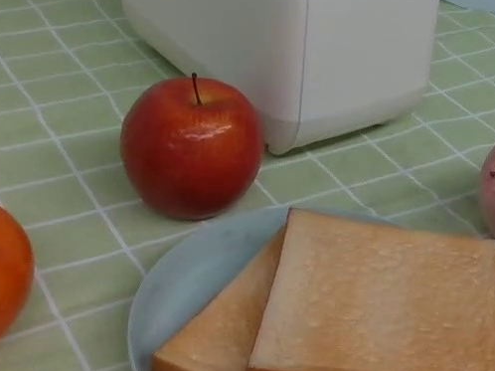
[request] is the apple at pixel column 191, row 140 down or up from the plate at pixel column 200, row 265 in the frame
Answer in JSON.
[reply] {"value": "up"}
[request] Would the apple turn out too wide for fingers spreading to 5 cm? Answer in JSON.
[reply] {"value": true}
